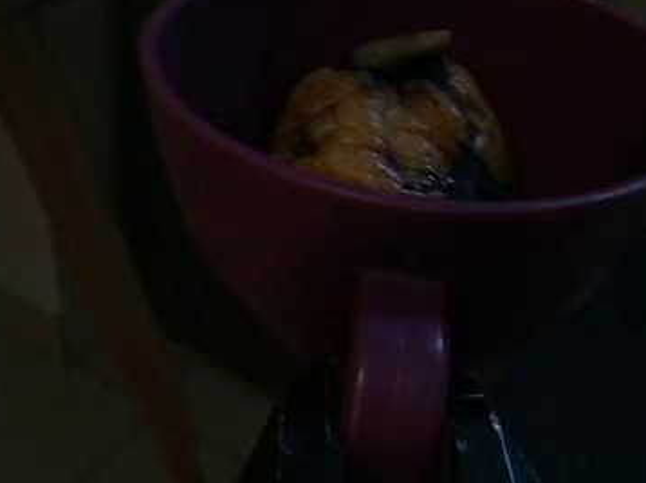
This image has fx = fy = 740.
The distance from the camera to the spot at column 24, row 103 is 19.1 in.
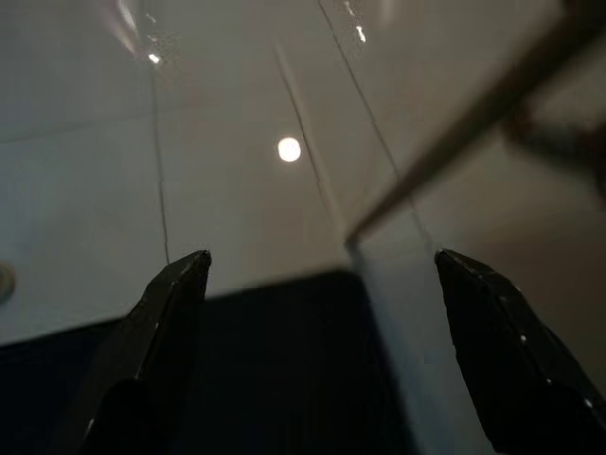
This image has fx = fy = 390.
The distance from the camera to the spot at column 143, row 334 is 2.8 in.
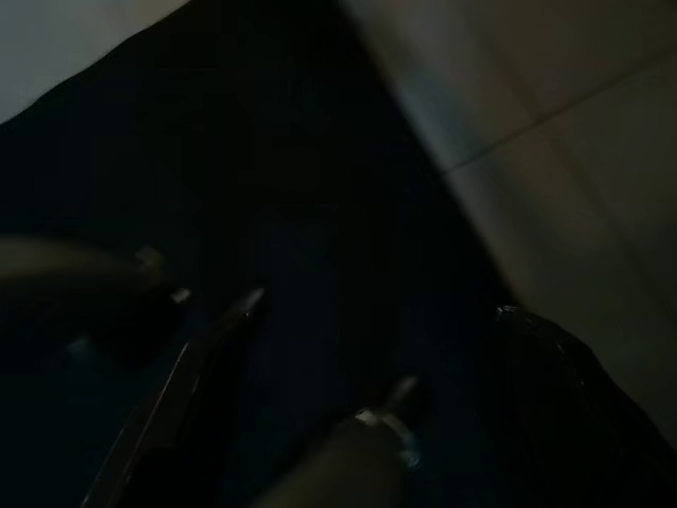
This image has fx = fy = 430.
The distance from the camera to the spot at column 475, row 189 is 26.0 in.
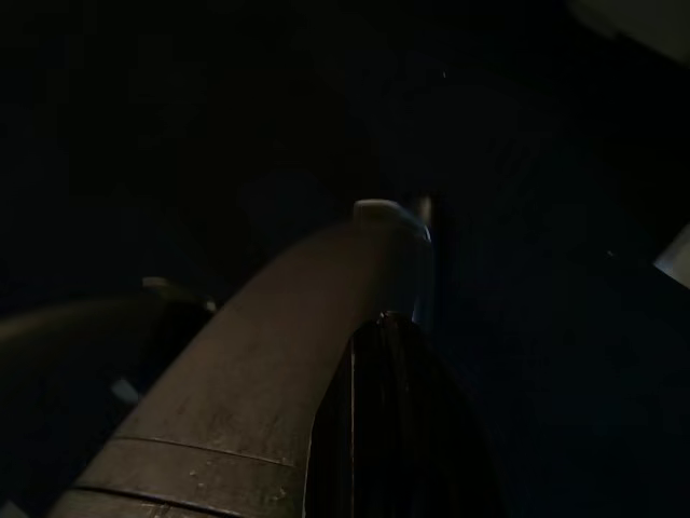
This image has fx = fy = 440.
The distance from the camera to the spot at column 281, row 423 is 3.7 in.
